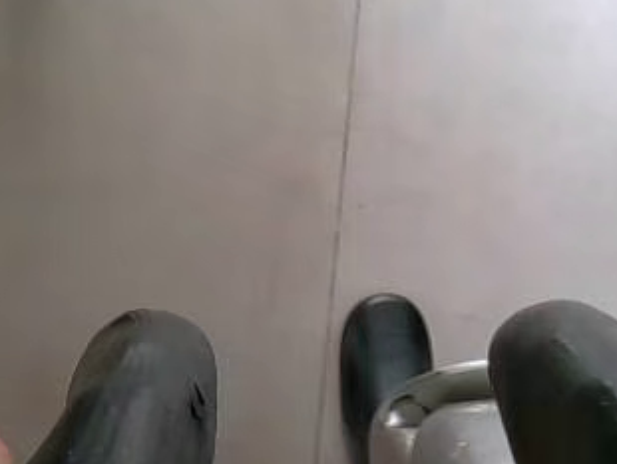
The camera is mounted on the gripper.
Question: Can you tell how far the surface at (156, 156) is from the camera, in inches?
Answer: 24.6 inches

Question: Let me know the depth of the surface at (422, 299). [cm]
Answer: 62.8 centimetres

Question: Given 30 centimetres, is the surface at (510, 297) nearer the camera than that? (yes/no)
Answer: no

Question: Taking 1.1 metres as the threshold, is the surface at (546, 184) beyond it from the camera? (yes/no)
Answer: no

